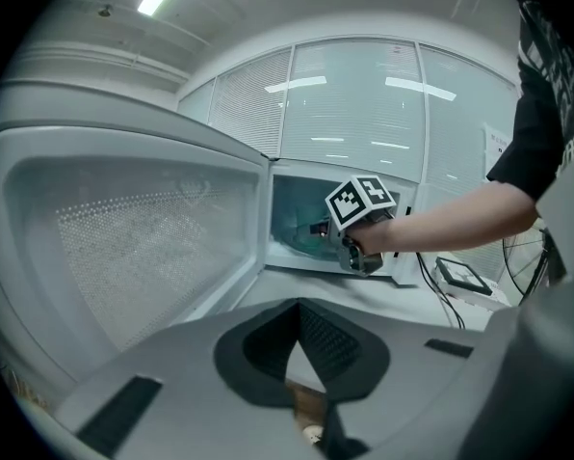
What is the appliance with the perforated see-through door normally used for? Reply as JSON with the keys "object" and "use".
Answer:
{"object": "microwave", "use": "heating or cooking food"}
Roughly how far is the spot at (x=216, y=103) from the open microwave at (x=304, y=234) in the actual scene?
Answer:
That's roughly 77.4 inches.
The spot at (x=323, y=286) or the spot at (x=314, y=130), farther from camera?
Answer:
The spot at (x=314, y=130), by depth.
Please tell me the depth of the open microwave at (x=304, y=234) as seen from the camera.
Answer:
About 14.2 inches from the camera.
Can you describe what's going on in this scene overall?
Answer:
Seen through a wide-angle camera, a person in a dark short-sleeved top reaches in from the right, holding a device topped with a patterned cube at the opening of a microwave. The microwave sits on a white surface, with large glass panels and blinds behind it. Part of a grey and black gripper fills the bottom of the view.
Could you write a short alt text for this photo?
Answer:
A person's arm holds a device with a black-and-white marker cube in front of an open microwave.
